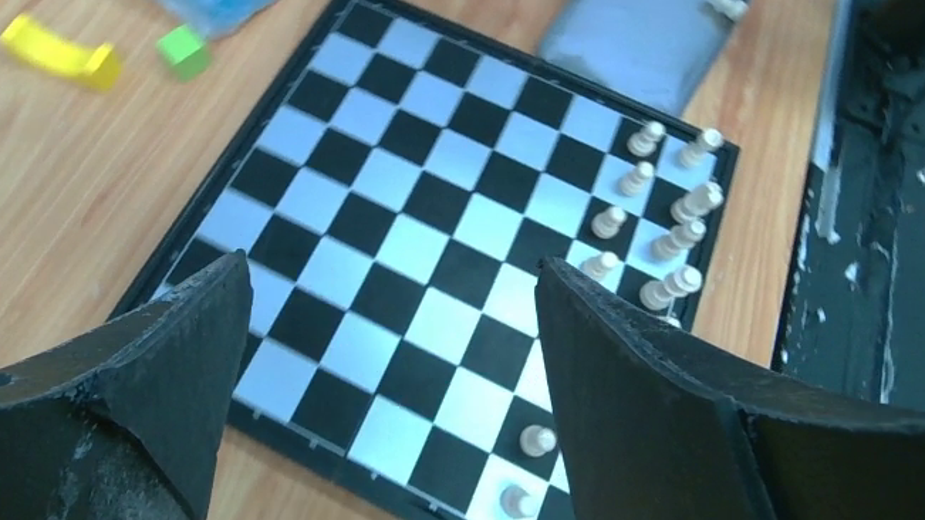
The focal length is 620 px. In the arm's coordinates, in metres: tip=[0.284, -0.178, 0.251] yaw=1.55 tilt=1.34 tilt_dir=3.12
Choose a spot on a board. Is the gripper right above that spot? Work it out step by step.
Board: at (426, 158)
Going straight down, the gripper lands at: (387, 394)
Gap right in the image ~ 0.023 m
Gap up in the image ~ 0.153 m
Image right, in the arm's axes = (cos(yaw), sin(yaw)) = (cos(1.55), sin(1.55)) = (0.021, 1.000)
Image up, in the arm's axes = (-sin(yaw), cos(yaw)) = (-1.000, 0.021)
Move = gap right * image right + gap up * image up = 0.023 * (0.021, 1.000) + 0.153 * (-1.000, 0.021) = (-0.153, 0.026) m
Target = tip + move = (0.284, -0.178) + (-0.153, 0.026) = (0.131, -0.152) m
Length of the move = sqrt((-0.153)**2 + 0.026**2) = 0.155 m
Lined up (within 0.02 m)? 0.155 >= 0.02, so no
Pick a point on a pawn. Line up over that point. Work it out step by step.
Pawn: at (641, 175)
Going straight down, the gripper lands at: (387, 394)
Gap right in the image ~ 0.159 m
Gap up in the image ~ 0.134 m
Image right, in the arm's axes = (cos(yaw), sin(yaw)) = (cos(1.55), sin(1.55)) = (0.021, 1.000)
Image up, in the arm's axes = (-sin(yaw), cos(yaw)) = (-1.000, 0.021)
Move = gap right * image right + gap up * image up = 0.159 * (0.021, 1.000) + 0.134 * (-1.000, 0.021) = (-0.131, 0.162) m
Target = tip + move = (0.284, -0.178) + (-0.131, 0.162) = (0.153, -0.016) m
Length of the move = sqrt((-0.131)**2 + 0.162**2) = 0.208 m
Lined up before the move (within 0.02 m)? 0.208 >= 0.02, so no
